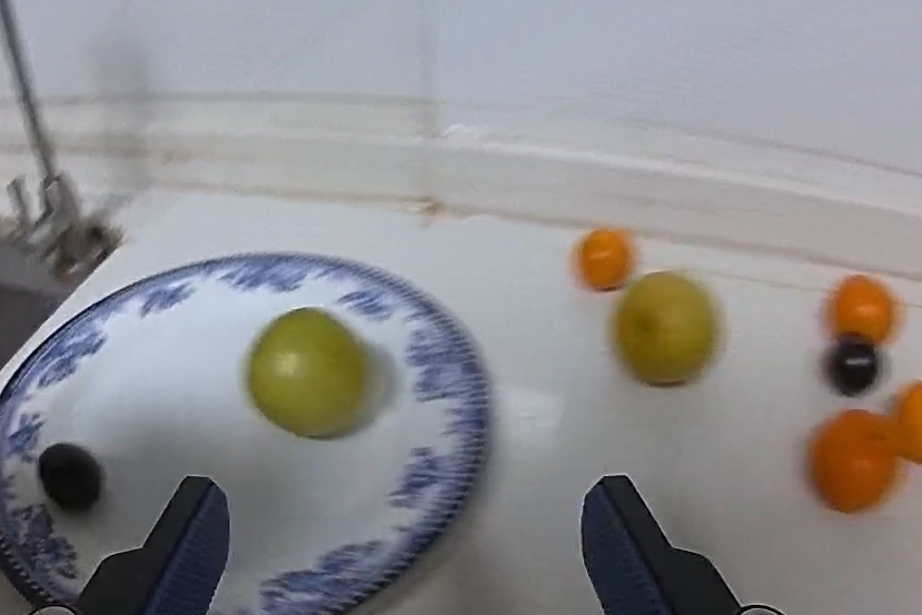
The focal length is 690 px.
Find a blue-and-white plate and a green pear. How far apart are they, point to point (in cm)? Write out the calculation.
Blue-and-white plate: pixel (450, 427), depth ≈ 26.2 cm
Green pear: pixel (308, 372), depth ≈ 25.2 cm
Difference across the image ≈ 5.8 cm
Depth difference = 26.2 − 25.2 = 1.0 cm
Distance = √(difference across the image² + depth difference²) = √(5.8² + 1.0²) = 5.9 cm
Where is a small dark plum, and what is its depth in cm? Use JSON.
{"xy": [71, 476], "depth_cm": 23.5}
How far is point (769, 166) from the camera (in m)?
0.346
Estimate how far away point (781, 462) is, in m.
0.249
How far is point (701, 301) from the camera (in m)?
0.269
